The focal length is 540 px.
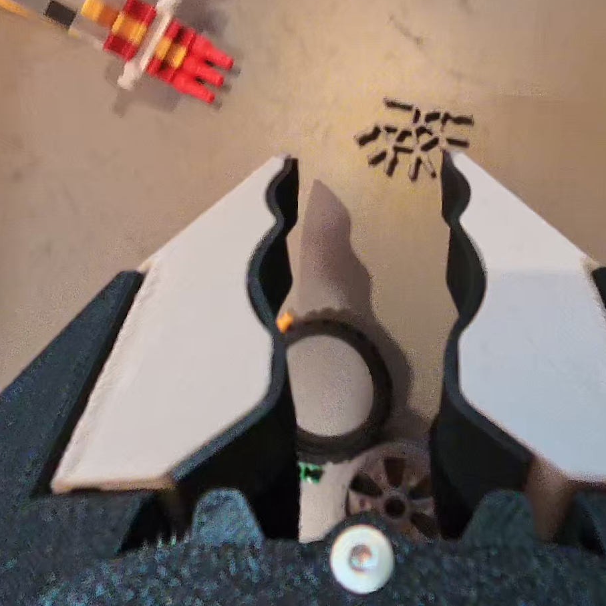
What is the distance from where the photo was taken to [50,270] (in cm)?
20.2

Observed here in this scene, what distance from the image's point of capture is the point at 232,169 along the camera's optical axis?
180 mm

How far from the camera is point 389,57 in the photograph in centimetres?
16.1

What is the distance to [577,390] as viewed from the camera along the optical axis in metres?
0.071

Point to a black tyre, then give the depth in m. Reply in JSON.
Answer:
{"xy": [335, 386], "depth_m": 0.181}

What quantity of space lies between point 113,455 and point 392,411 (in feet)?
0.388

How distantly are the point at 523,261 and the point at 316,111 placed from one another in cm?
10.3

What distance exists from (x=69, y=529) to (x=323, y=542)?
0.028 m

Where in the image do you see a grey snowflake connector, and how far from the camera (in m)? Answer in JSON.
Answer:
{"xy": [415, 136], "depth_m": 0.162}

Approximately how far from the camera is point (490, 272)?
8.9cm

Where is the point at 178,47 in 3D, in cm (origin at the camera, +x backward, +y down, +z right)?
(-16.8, -8.3, -3.9)

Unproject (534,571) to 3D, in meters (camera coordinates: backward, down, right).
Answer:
(-0.053, 0.024, 0.022)

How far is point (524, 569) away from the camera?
0.174ft

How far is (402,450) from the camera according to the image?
0.171 metres

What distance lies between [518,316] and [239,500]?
0.155ft

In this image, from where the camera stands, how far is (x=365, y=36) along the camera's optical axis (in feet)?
0.531
